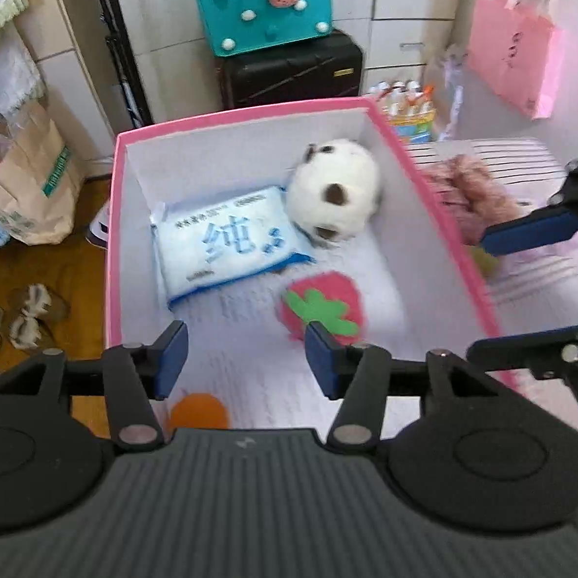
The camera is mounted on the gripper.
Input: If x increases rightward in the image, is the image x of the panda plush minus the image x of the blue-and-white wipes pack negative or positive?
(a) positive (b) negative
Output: (a) positive
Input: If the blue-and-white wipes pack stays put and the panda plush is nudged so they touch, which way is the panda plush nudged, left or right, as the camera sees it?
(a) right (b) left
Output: (b) left
